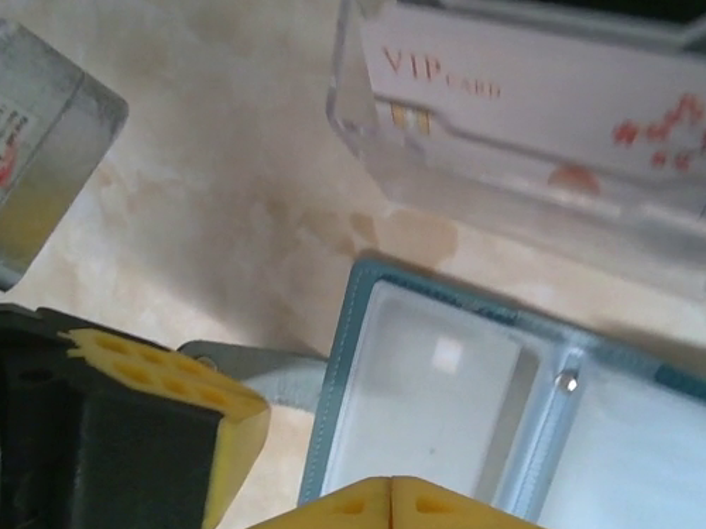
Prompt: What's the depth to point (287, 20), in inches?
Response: Estimated at 7.9 in.

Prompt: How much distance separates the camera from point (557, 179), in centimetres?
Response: 14.2 cm.

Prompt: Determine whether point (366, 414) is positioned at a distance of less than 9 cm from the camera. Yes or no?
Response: no

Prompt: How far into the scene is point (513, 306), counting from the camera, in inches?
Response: Approximately 6.6 in.

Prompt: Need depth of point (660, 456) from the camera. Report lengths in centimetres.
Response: Maybe 13.4 cm.

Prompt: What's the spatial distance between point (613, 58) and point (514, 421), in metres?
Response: Best guess: 0.101 m.

